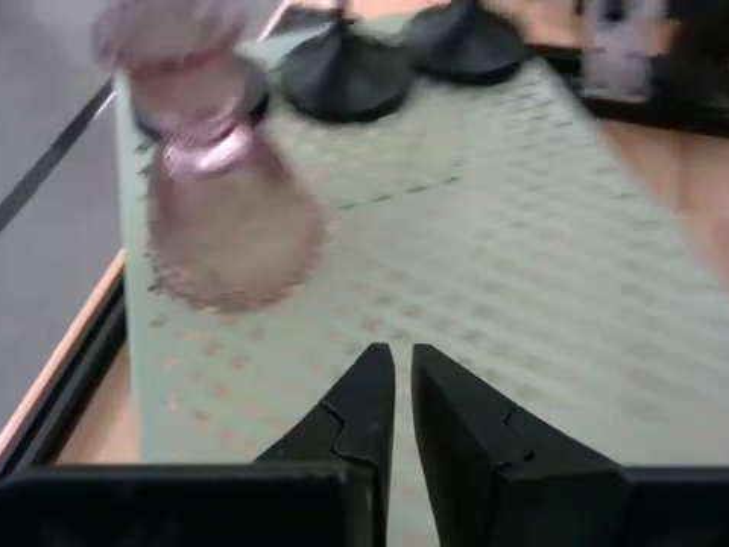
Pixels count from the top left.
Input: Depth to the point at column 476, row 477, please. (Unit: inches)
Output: 2.6 inches
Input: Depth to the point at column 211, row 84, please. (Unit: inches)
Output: 5.0 inches
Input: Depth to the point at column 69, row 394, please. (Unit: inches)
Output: 11.3 inches
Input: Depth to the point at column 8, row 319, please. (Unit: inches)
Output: 50.2 inches
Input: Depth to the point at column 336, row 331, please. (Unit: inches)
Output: 7.0 inches
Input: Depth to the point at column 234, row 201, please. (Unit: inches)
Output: 7.0 inches
